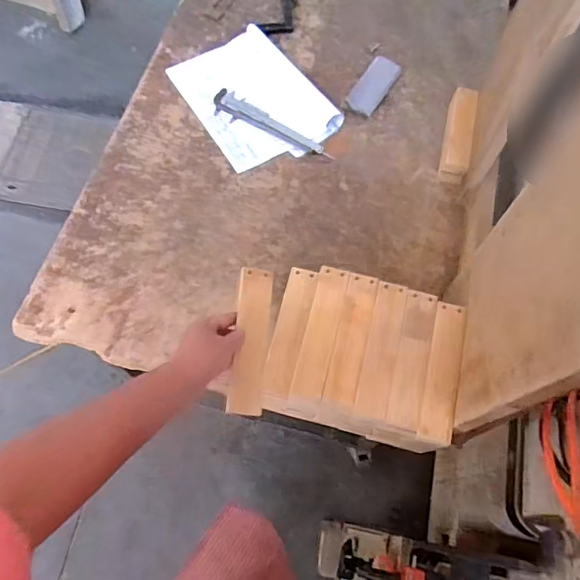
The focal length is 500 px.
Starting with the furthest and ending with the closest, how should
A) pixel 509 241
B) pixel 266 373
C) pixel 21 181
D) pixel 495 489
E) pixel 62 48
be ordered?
pixel 62 48, pixel 21 181, pixel 495 489, pixel 266 373, pixel 509 241

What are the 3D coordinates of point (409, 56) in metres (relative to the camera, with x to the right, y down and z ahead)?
(0.248, -0.485, 1.038)

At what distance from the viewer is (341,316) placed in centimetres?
66.3

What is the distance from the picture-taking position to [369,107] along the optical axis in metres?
0.987

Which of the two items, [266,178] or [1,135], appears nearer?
[266,178]

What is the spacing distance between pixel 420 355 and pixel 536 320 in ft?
0.702

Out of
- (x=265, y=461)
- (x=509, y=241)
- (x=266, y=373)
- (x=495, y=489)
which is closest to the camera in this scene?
(x=509, y=241)

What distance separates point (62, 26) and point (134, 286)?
172.7 centimetres

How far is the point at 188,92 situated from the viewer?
1005mm

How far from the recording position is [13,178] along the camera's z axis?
6.010 feet

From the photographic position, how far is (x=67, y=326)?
806 millimetres

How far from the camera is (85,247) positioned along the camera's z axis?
862 mm

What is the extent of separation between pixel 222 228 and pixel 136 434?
483 mm

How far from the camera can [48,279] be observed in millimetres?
832

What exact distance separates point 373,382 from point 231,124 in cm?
60.1

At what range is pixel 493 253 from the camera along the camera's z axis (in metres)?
0.617

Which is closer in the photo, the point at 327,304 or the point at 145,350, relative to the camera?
the point at 327,304

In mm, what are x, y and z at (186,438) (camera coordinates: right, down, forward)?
(-269, 385, 1299)

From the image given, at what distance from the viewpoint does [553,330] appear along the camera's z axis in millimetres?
408

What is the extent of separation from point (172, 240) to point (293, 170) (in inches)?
10.21

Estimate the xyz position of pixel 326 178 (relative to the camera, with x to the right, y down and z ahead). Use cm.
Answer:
(6.9, -20.9, 93.5)

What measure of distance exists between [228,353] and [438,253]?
1.497ft

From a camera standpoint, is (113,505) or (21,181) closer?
(113,505)
